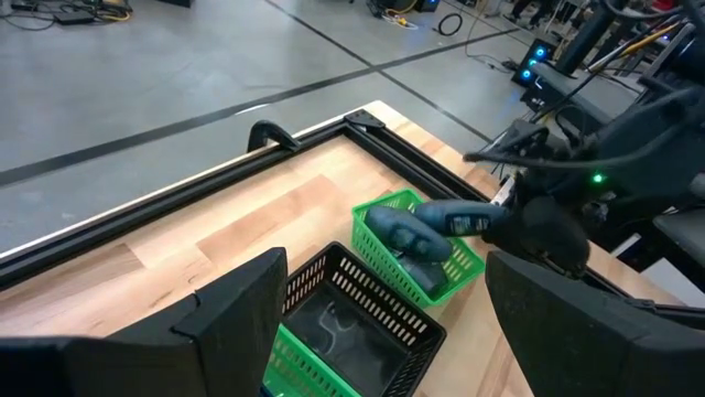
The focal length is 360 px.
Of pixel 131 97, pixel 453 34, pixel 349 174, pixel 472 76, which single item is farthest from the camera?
pixel 453 34

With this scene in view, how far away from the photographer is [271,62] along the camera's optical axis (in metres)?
2.83

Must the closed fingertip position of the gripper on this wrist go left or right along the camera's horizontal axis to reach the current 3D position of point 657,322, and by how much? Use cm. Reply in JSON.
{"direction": "right", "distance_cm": 4.4}

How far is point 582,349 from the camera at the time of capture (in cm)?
6.9

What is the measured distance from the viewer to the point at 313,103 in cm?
255.2

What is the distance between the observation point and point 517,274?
90 mm

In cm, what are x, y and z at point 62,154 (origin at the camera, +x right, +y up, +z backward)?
(-133.7, 21.1, -160.7)

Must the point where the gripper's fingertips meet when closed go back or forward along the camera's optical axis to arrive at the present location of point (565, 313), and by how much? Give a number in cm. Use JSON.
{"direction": "back", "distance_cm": 3.7}

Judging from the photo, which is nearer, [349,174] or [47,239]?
[47,239]

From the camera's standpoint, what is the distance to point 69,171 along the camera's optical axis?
1555 mm

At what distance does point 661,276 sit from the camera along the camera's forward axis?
70.5 cm

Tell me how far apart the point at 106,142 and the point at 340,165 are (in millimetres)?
1681

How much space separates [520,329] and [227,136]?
2.14 metres

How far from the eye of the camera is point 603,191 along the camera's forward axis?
13.08 inches

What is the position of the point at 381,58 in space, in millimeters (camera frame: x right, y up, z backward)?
(252, 1372, -3434)

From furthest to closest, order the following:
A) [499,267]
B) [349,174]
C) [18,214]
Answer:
[18,214] → [349,174] → [499,267]

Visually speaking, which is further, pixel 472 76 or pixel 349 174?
pixel 472 76

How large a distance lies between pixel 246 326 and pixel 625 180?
0.31 m

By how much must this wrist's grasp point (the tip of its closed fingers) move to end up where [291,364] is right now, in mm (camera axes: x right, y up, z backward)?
(-68, -128, -211)

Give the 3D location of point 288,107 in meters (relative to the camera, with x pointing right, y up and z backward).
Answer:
(-0.459, 0.637, -2.424)

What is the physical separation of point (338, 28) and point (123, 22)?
194.2 cm

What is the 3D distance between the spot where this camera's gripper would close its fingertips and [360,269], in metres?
0.29

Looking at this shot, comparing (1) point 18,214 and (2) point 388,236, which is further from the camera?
(1) point 18,214

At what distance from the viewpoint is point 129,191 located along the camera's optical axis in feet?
5.16

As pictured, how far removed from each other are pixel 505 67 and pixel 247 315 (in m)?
4.95

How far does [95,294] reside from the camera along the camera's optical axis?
1.109ft

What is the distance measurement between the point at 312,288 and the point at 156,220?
199 mm
